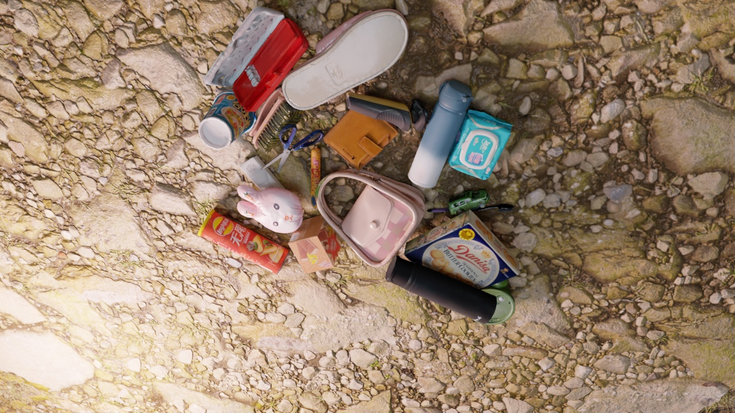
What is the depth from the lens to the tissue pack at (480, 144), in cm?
105.5
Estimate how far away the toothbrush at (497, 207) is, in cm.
116.5
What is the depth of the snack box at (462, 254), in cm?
116.1
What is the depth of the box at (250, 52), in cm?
100.7
